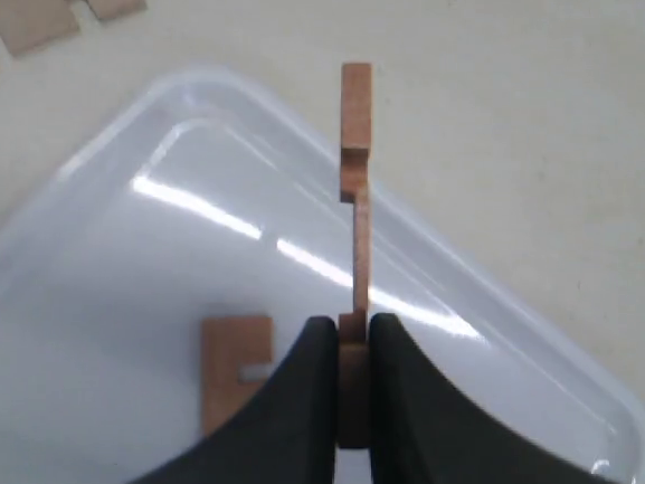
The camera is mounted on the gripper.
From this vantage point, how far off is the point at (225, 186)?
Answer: ~0.214 metres
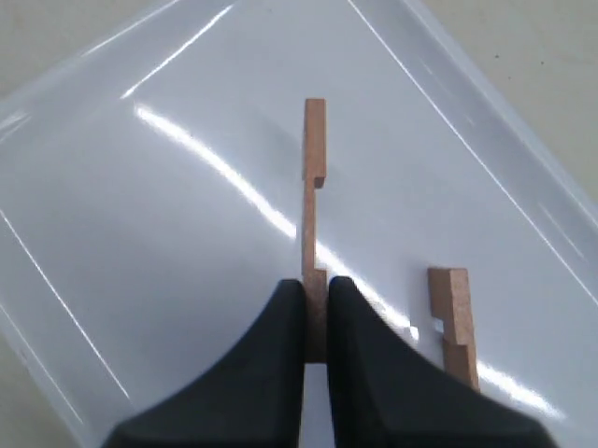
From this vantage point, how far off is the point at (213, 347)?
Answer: ~0.170 metres
